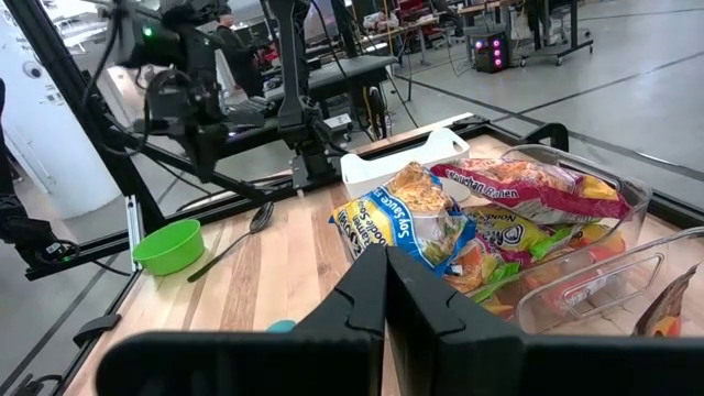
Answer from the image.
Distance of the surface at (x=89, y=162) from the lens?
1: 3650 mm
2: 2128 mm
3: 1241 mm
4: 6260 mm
1: 3650 mm
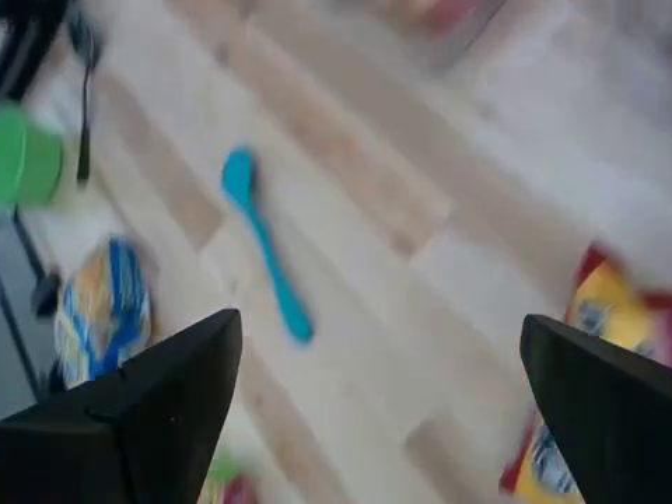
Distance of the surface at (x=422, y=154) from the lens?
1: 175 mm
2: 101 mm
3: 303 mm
3: 303 mm
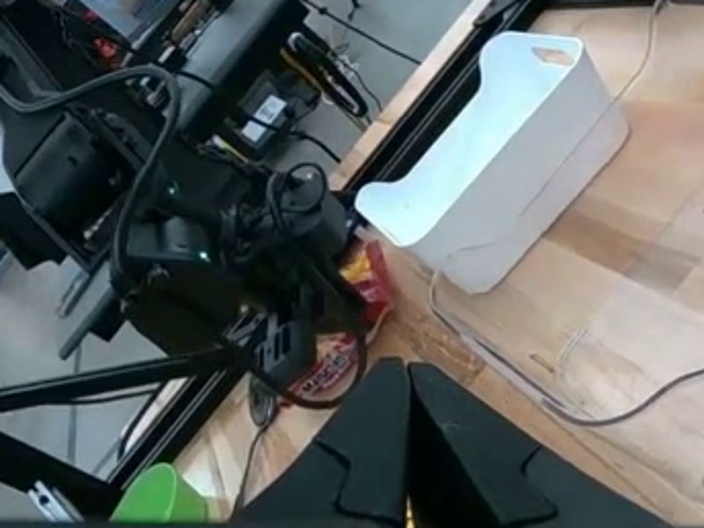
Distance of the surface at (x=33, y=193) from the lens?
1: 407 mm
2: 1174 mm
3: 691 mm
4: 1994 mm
1: 407 mm
